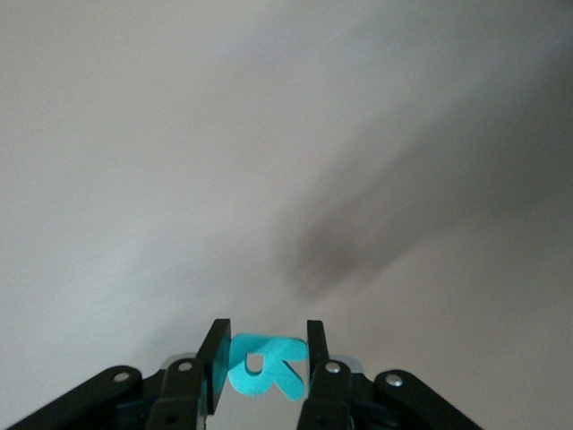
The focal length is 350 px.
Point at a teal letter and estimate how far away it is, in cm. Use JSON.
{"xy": [277, 351], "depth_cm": 14.7}
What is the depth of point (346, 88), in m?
0.194
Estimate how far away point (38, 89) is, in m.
0.204
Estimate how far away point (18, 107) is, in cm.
20.7
